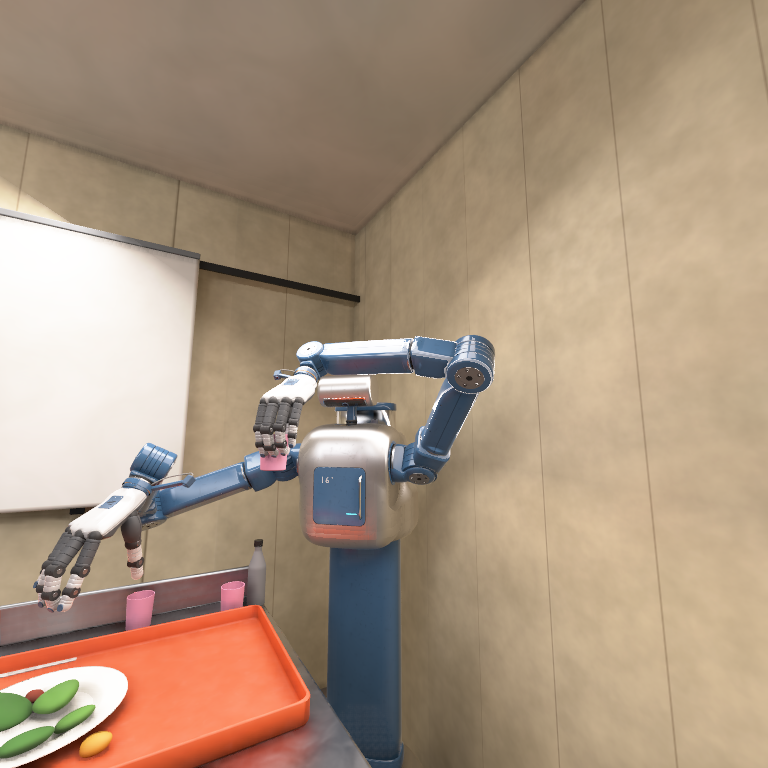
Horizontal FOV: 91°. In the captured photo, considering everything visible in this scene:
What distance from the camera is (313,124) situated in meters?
1.644

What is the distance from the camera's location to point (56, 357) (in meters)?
1.544

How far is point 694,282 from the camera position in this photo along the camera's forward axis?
0.874 m

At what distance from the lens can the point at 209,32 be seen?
1274 mm

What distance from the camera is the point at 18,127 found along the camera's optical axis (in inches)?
65.53

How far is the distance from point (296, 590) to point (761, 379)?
6.965ft

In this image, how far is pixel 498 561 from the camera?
129.5 cm

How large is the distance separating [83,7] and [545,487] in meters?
2.120

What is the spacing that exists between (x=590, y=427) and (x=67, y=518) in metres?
2.059

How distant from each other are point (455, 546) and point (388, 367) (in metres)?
0.903

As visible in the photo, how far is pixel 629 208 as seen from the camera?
39.89 inches

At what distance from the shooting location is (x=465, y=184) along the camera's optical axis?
1.602 meters

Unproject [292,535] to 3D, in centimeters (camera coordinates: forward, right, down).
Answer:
(207.3, -50.7, 83.9)

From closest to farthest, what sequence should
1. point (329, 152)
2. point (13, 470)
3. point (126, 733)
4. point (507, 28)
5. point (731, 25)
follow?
point (126, 733) → point (731, 25) → point (507, 28) → point (13, 470) → point (329, 152)

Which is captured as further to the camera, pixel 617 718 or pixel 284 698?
pixel 617 718

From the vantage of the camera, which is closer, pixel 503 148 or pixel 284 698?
pixel 284 698

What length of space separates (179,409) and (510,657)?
166.1 centimetres

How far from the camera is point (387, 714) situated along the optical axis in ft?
4.308

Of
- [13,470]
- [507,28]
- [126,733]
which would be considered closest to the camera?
[126,733]

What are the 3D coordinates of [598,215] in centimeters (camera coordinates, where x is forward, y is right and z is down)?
(108.6, 62.3, -48.9)

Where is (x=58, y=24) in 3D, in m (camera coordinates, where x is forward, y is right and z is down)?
(1.250, -1.088, -1.202)

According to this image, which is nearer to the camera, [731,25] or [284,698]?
[284,698]

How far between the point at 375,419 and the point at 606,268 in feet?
2.983
